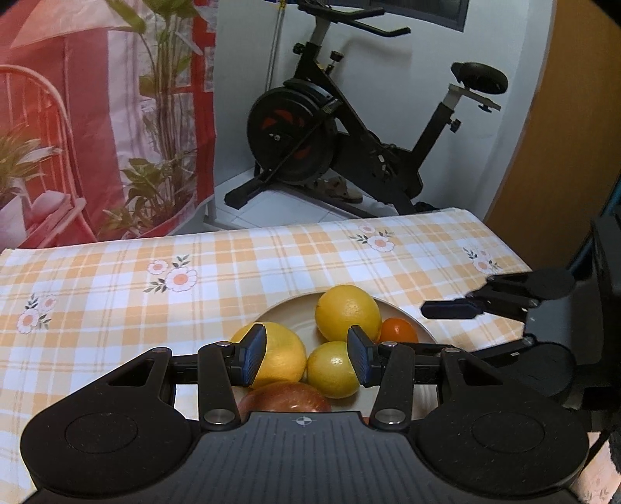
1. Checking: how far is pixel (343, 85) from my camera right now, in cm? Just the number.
120.1
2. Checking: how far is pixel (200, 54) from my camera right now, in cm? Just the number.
60.9
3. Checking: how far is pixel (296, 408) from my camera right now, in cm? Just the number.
15.8
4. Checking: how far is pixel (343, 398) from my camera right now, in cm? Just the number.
22.4
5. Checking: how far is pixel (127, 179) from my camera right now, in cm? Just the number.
58.2
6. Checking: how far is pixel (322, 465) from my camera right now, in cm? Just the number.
4.6
